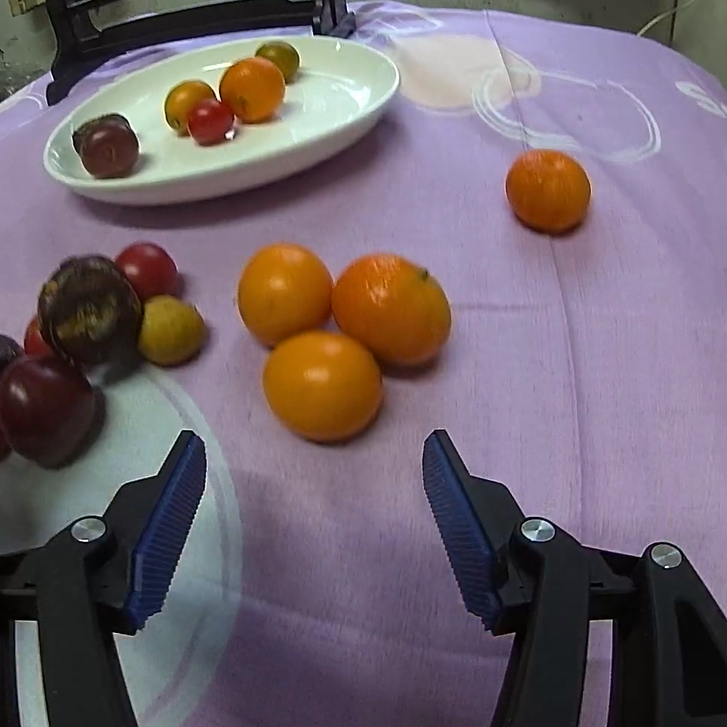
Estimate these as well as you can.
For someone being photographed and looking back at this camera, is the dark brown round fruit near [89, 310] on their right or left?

right

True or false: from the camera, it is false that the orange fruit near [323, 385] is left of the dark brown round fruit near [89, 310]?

true

